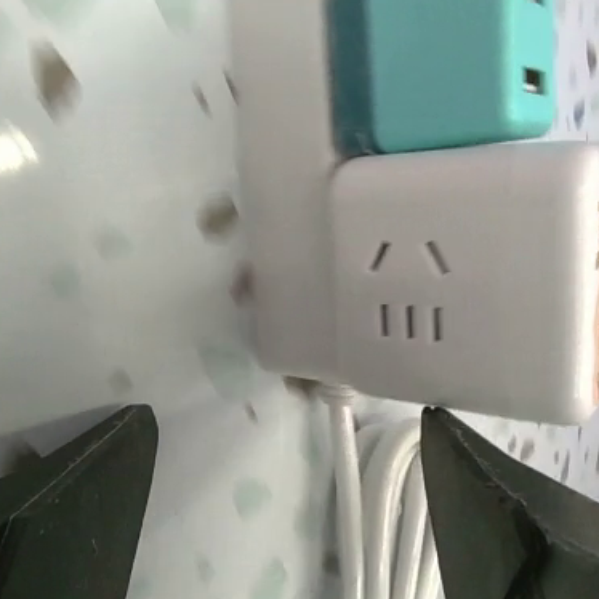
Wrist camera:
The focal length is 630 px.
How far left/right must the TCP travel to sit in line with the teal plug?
right: 1.4 in
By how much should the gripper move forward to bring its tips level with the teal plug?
about 1.7 in
